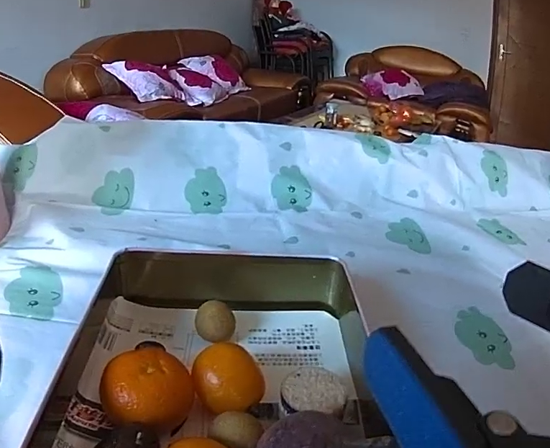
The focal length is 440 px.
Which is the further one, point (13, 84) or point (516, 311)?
point (13, 84)

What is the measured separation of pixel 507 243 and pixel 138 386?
0.395 meters

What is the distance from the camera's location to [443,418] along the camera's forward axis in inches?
3.06

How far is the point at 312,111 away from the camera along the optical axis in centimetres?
248.5

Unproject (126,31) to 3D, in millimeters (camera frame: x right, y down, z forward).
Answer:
(-1063, -1442, 2916)

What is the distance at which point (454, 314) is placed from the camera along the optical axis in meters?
0.314

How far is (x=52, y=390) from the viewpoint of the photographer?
0.159m

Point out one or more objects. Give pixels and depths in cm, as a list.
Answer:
- tin (230, 268): 28.4 cm
- desk (338, 210): 46.6 cm

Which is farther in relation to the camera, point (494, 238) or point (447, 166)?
point (447, 166)

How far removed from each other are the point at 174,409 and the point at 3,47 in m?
2.648

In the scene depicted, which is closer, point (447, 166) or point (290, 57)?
point (447, 166)

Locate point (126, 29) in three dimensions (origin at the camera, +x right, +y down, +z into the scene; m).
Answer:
(-1.061, -1.457, 2.908)

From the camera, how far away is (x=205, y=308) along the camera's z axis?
26.9 centimetres

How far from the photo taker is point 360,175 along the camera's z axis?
49.6 cm

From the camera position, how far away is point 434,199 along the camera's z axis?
1.641ft

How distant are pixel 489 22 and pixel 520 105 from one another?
2.802 feet

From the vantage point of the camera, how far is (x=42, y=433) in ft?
0.488

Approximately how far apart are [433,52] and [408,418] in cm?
428.9
